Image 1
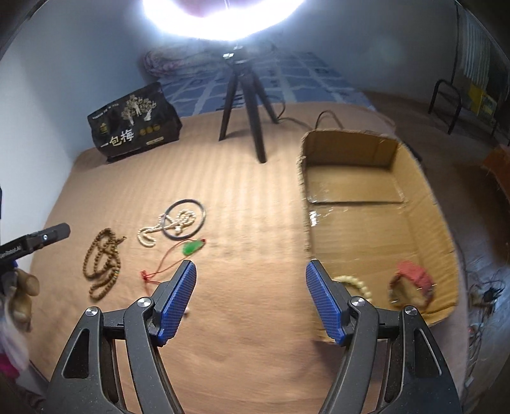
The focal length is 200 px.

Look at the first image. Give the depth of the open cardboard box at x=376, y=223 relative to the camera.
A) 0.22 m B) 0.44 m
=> A
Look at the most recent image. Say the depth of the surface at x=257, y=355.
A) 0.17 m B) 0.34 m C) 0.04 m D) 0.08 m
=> A
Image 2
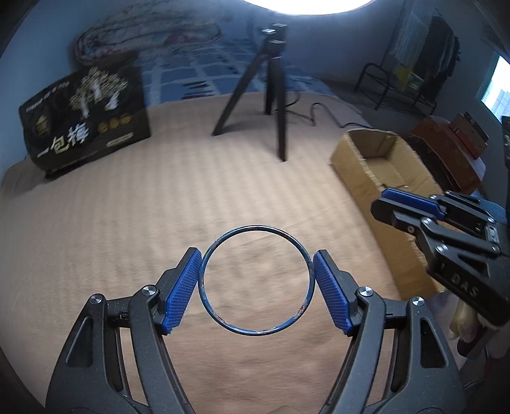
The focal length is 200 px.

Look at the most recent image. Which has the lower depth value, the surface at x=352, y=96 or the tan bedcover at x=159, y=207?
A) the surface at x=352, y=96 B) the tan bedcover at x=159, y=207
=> B
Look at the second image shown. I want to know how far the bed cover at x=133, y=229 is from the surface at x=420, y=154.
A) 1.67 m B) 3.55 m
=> A
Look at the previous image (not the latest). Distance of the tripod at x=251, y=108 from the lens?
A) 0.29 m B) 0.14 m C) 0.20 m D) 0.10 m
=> A
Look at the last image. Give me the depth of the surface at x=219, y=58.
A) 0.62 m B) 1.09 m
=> A
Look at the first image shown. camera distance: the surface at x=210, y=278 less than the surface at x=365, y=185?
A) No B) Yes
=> B
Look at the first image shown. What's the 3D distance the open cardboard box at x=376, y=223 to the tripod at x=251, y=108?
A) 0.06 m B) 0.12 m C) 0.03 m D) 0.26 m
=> D
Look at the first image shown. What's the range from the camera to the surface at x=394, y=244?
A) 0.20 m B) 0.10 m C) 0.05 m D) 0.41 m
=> A
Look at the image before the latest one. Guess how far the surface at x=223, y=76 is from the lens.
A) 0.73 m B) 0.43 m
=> A
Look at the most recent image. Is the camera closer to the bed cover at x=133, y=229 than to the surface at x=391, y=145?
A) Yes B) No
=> A
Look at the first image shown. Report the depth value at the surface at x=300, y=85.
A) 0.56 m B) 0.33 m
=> A
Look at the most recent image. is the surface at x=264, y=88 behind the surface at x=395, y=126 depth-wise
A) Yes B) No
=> B
